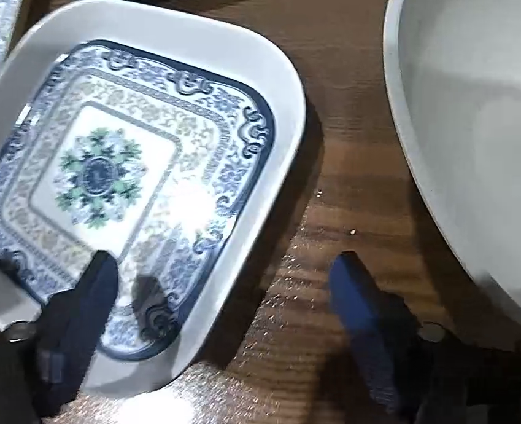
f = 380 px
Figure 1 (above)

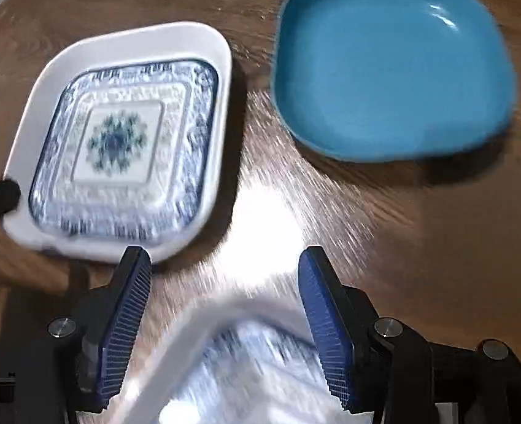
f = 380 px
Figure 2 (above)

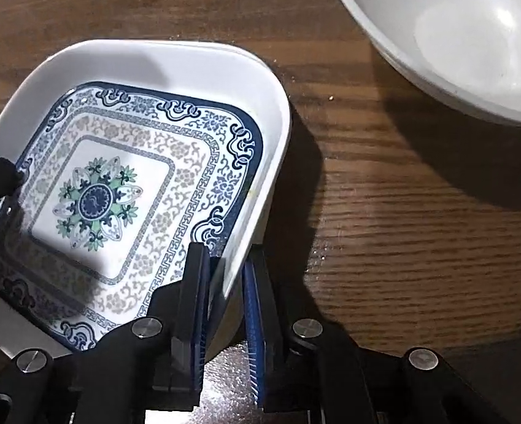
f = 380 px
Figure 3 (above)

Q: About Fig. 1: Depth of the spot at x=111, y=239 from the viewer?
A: That's 137 mm.
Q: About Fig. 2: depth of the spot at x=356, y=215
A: About 179 mm.
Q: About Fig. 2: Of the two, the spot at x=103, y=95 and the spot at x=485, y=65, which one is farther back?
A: Farther: the spot at x=103, y=95
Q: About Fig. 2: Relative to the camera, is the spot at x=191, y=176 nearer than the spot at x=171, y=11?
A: Yes
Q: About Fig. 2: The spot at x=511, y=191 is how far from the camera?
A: The camera is 166 mm from the spot at x=511, y=191.
